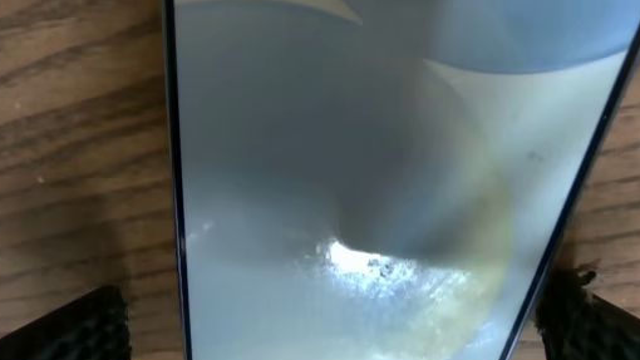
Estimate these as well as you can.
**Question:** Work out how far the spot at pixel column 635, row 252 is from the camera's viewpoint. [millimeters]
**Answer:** roughly 90 millimeters

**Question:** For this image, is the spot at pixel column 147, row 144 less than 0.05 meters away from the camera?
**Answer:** no

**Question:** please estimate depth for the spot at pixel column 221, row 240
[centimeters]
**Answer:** roughly 8 centimeters

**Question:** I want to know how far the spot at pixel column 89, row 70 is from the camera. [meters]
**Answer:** roughly 0.08 meters

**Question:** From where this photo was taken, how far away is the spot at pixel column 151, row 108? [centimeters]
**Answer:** roughly 8 centimeters

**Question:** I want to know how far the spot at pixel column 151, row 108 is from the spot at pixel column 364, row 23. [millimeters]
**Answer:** roughly 44 millimeters

